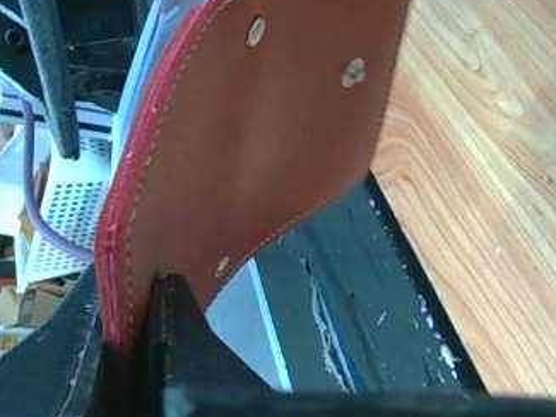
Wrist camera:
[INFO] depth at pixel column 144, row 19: 178 mm
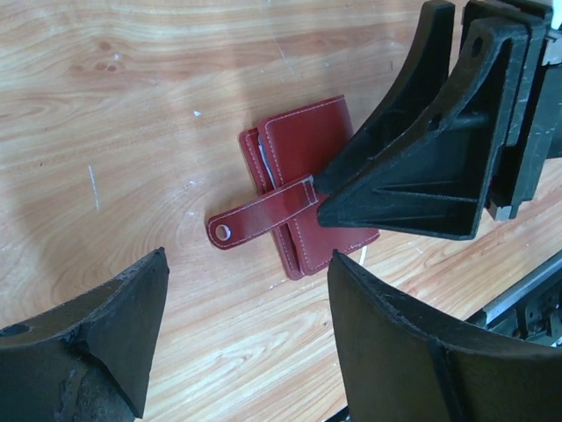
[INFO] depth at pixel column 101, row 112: 190 mm
